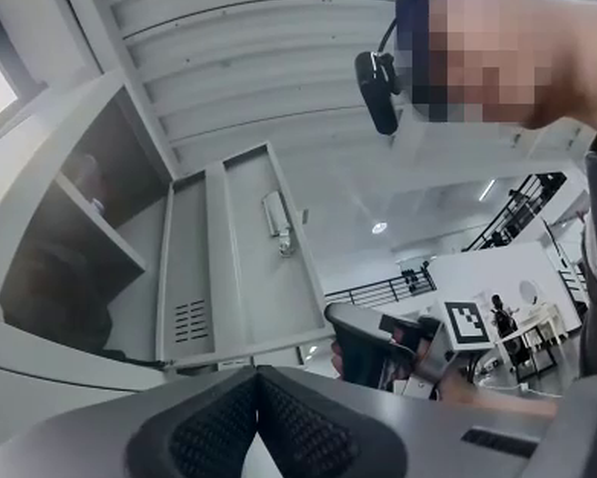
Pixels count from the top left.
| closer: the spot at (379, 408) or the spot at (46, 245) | The spot at (379, 408). |
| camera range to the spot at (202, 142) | 1521 millimetres. |
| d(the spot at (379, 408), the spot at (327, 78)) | 1758 millimetres. |
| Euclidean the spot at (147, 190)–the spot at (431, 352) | 611 millimetres. |
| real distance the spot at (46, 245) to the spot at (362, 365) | 439 millimetres. |
